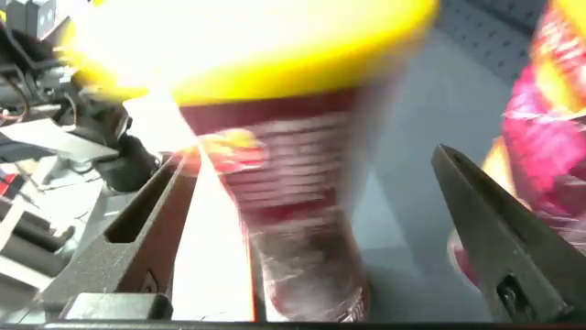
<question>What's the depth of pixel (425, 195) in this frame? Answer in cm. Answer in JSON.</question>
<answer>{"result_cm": 24.5}</answer>
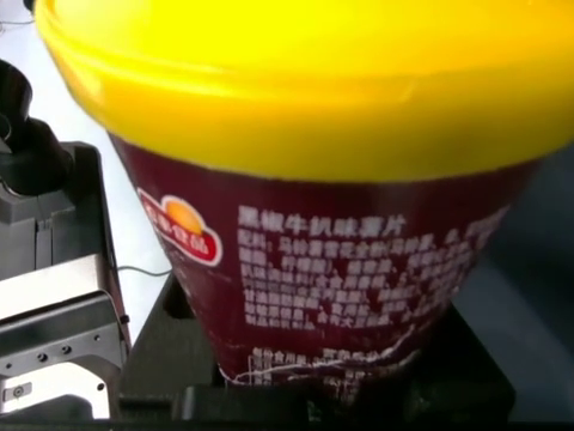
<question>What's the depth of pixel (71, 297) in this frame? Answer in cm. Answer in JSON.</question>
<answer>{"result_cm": 40.8}</answer>
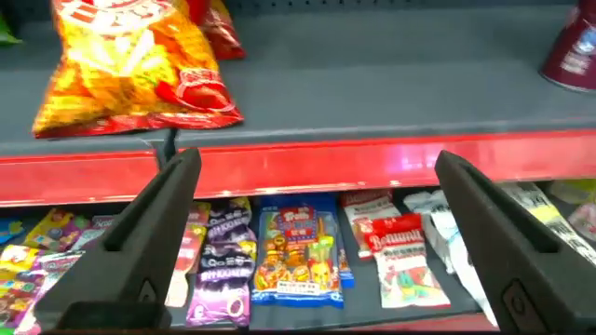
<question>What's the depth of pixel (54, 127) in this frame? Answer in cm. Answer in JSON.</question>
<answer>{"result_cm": 21.6}</answer>
